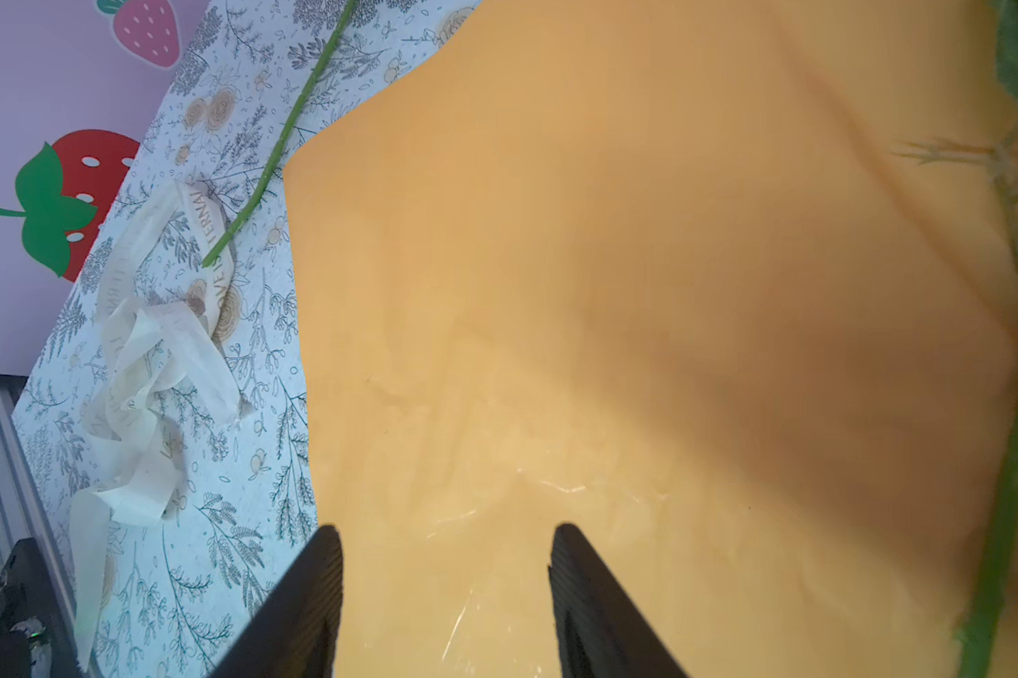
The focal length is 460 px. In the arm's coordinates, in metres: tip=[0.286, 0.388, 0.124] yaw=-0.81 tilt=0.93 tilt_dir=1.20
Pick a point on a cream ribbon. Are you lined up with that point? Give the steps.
Cream ribbon: at (120, 420)
Where the gripper would land if lowered straight down: (576, 511)
Gap right in the picture ≈ -0.328 m
Gap up in the picture ≈ 0.050 m
Picture right, in the arm's axes = (cos(yaw), sin(yaw)) = (cos(-0.81), sin(-0.81)) = (0.689, -0.724)
Picture up, in the arm's axes = (-sin(yaw), cos(yaw)) = (0.724, 0.689)
Move = gap right * picture right + gap up * picture up = -0.328 * (0.689, -0.724) + 0.050 * (0.724, 0.689) = (-0.190, 0.272) m
Goal = tip + move = (0.286, 0.388) + (-0.190, 0.272) = (0.096, 0.660) m
Distance to move = sqrt((-0.190)^2 + 0.272^2) = 0.332 m
Lined up (within 0.02 m)? 0.332 >= 0.02, so no
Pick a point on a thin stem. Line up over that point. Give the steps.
Thin stem: at (328, 51)
Where the gripper would land if lowered straight down: (576, 511)
Gap right in the picture ≈ -0.146 m
Gap up in the picture ≈ 0.284 m
Picture right, in the arm's axes = (cos(yaw), sin(yaw)) = (cos(-0.81), sin(-0.81)) = (0.689, -0.724)
Picture up, in the arm's axes = (-sin(yaw), cos(yaw)) = (0.724, 0.689)
Move = gap right * picture right + gap up * picture up = -0.146 * (0.689, -0.724) + 0.284 * (0.724, 0.689) = (0.105, 0.301) m
Goal = tip + move = (0.286, 0.388) + (0.105, 0.301) = (0.391, 0.689) m
Distance to move = sqrt(0.105^2 + 0.301^2) = 0.319 m
Lined up already (within 0.02 m)? 0.319 >= 0.02, so no
